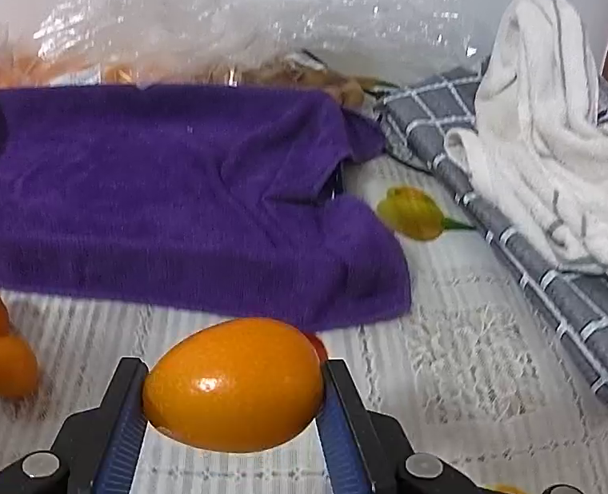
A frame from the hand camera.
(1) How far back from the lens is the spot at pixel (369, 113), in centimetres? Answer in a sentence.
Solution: From where the picture was taken, the spot at pixel (369, 113) is about 45.7 cm away.
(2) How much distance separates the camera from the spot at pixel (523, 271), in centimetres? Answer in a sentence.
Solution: Looking through the camera, the spot at pixel (523, 271) is about 30.3 cm away.
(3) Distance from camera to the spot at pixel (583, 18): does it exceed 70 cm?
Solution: nope
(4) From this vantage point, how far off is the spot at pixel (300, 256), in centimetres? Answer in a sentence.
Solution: Measured from the camera, the spot at pixel (300, 256) is 26.0 cm away.
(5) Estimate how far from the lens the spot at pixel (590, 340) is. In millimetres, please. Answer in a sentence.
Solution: The spot at pixel (590, 340) appears at a camera distance of 250 mm.
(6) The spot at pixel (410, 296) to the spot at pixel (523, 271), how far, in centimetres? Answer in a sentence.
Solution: The actual distance between the spot at pixel (410, 296) and the spot at pixel (523, 271) is close to 8.5 cm.
